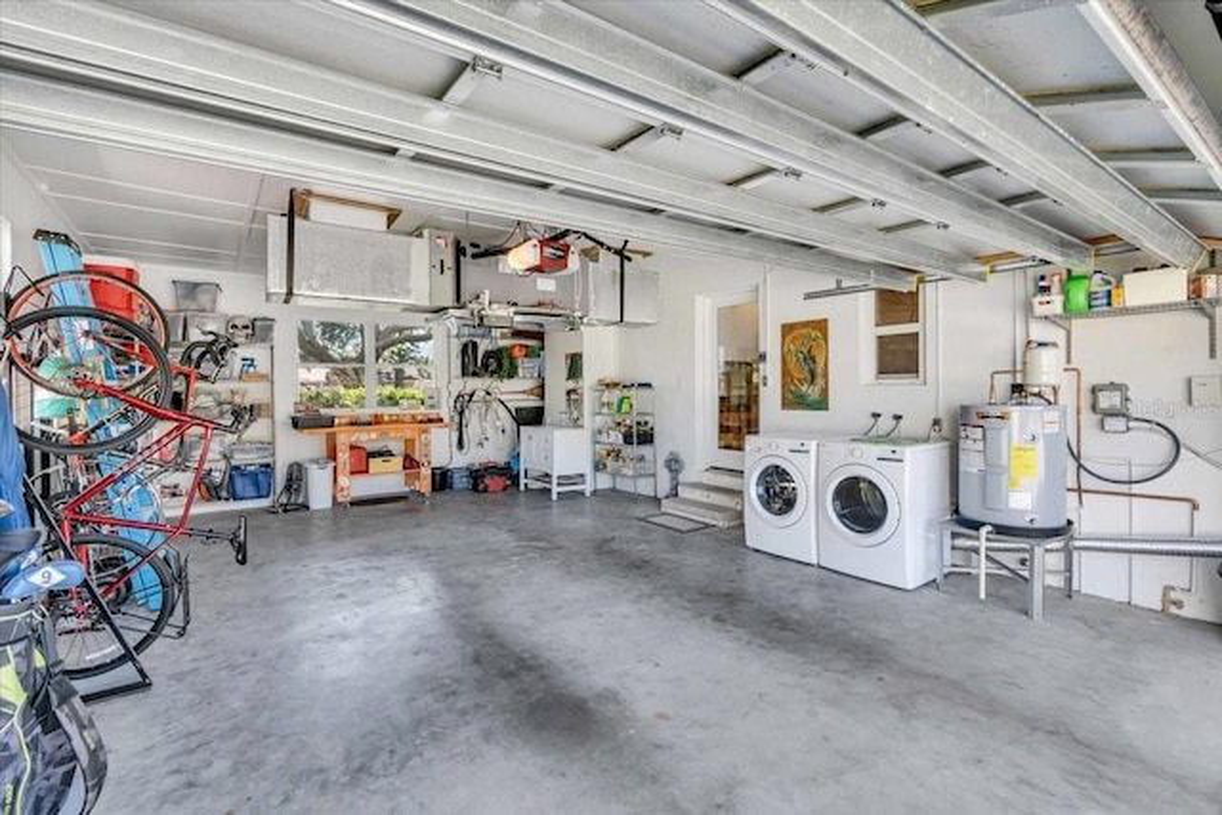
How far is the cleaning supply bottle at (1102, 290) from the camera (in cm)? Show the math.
Edge pixels: (1100, 269), (1097, 310)
Real span ≈ 25.6 cm
Span in the image = √((1100 - 1097)² + (310 - 269)²) = 41 px
Focal length ≈ 590 px
Distance from the camera = focal length · real span / span in the image = 590 · 25.6 / 41 = 368.4 cm
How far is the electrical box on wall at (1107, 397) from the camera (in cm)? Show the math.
Edge pixels: (1091, 399), (1129, 399)
Real span ≈ 25.0 cm
Span in the image = 1129 - 1091 = 38 px
Distance from the camera = focal length · real span / span in the image = 590 · 25.0 / 38 = 388.2 cm
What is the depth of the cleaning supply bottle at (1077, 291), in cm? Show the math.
Edge pixels: (1078, 273), (1076, 314)
Real span ≈ 26.3 cm
Span in the image = √((1078 - 1076)² + (314 - 273)²) = 41 px
Distance from the camera = focal length · real span / span in the image = 590 · 26.3 / 41 = 378.5 cm
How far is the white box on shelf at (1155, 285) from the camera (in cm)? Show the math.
Edge pixels: (1122, 290), (1188, 283)
Real span ≈ 39.7 cm
Span in the image = √((1188 - 1122)² + (290 - 283)²) = 66 px
Distance from the camera = focal length · real span / span in the image = 590 · 39.7 / 66 = 354.9 cm
